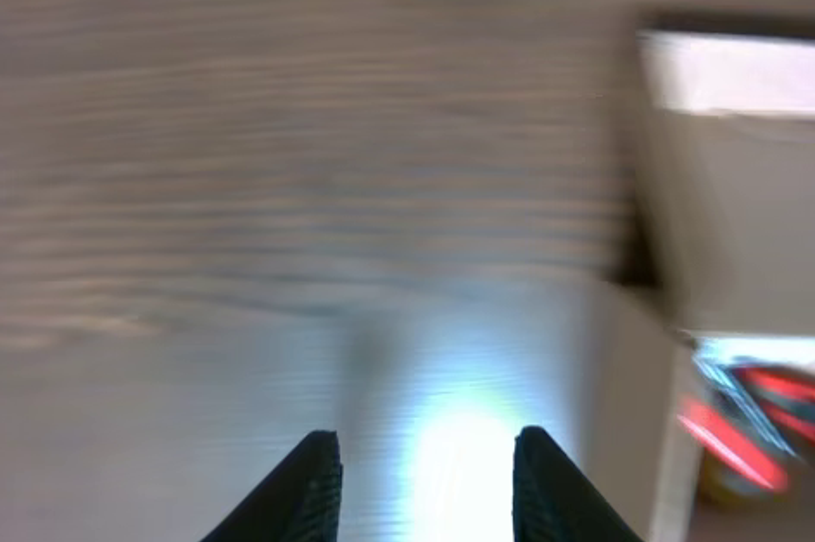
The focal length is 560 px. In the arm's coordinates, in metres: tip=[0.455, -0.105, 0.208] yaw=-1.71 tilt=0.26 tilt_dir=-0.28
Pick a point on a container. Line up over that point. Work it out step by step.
Container: at (777, 209)
Going straight down, the gripper lands at: (400, 245)
Gap right in the image: about 0.181 m
Gap up in the image: about 0.026 m
Image right, in the arm's axes = (cos(yaw), sin(yaw)) = (cos(-1.71), sin(-1.71)) = (-0.139, -0.990)
Image up, in the arm's axes = (-sin(yaw), cos(yaw)) = (0.990, -0.139)
Move = gap right * image right + gap up * image up = 0.181 * (-0.139, -0.990) + 0.026 * (0.990, -0.139) = (0.001, -0.183) m
Target = tip + move = (0.455, -0.105) + (0.001, -0.183) = (0.456, -0.288) m
Distance to move = sqrt(0.001^2 + (-0.183)^2) = 0.183 m
Lined up already (within 0.02 m)? 0.183 >= 0.02, so no
